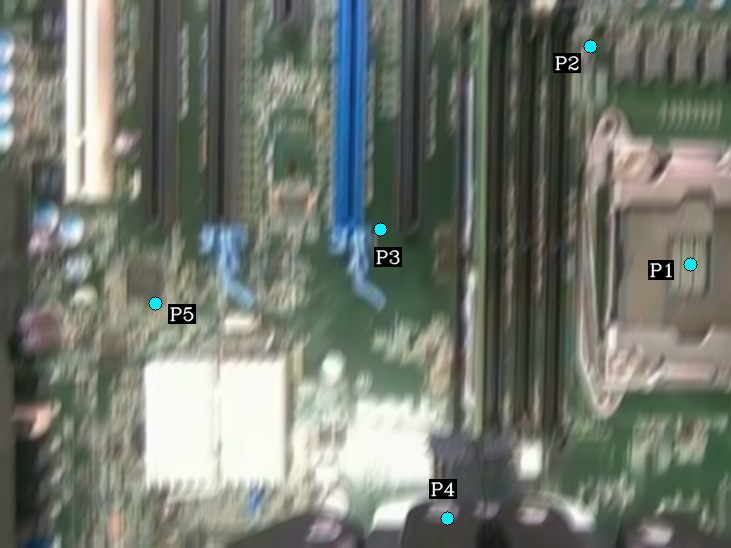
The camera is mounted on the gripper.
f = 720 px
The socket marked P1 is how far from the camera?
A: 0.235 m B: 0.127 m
A

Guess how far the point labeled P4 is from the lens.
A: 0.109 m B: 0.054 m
A

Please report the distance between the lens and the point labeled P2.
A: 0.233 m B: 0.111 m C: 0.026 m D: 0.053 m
A

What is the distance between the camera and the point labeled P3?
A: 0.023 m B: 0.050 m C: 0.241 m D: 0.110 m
C

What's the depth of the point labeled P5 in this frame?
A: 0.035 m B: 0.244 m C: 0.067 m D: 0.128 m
B

